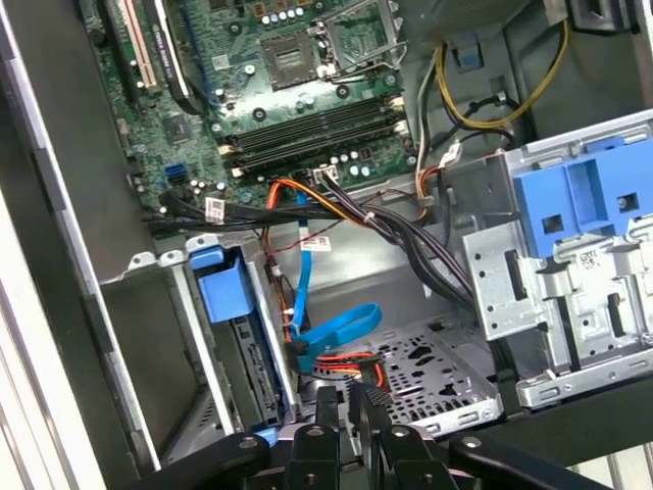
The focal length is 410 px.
In this image, the depth of the blue latch at pixel (583, 205) is roughly 22 cm.
From the camera's viewpoint, the farther of the spot at pixel (533, 341) and the spot at pixel (217, 27) is the spot at pixel (217, 27).
The range from the camera to the spot at pixel (385, 19) is 33 cm.
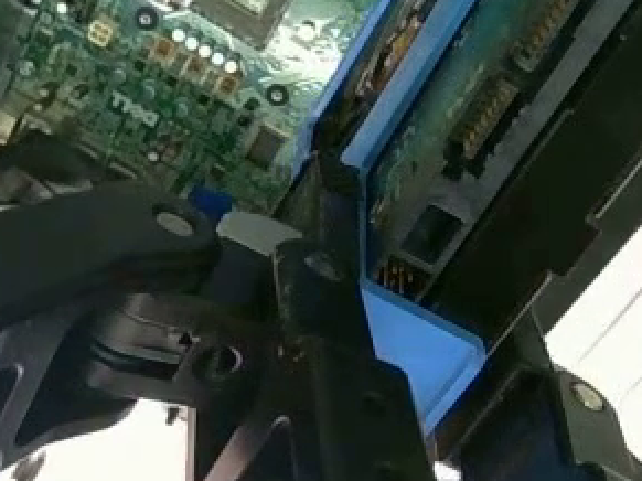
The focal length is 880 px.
In this image, the depth of the spot at pixel (499, 369) is roughly 14 cm.
The range from the camera to the disk at pixel (532, 38) is 12 cm.
